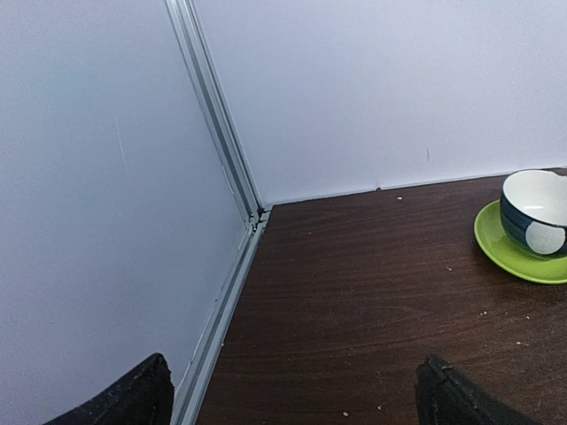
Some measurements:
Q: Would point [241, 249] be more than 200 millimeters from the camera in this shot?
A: yes
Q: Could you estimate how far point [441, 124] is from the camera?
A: 406 millimeters
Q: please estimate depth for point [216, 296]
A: 366 millimeters
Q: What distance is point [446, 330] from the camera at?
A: 226 millimeters
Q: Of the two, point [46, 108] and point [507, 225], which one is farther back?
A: point [507, 225]
